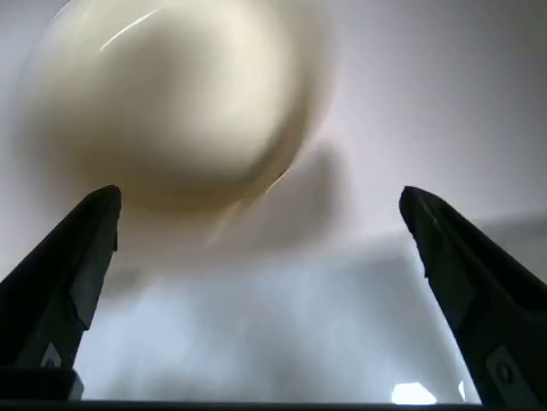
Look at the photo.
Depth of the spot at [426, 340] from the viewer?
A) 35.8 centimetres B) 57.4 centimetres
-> B) 57.4 centimetres
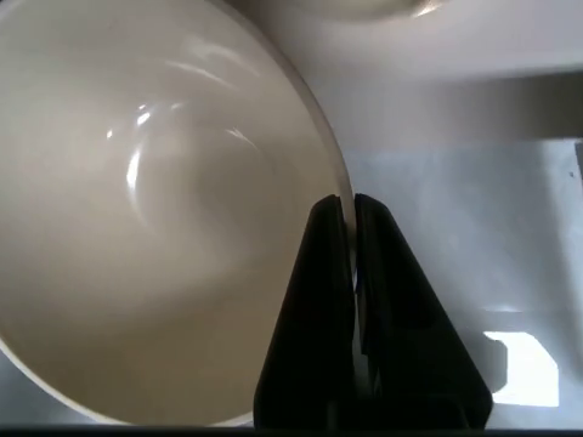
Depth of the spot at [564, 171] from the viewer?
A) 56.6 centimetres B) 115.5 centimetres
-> A) 56.6 centimetres
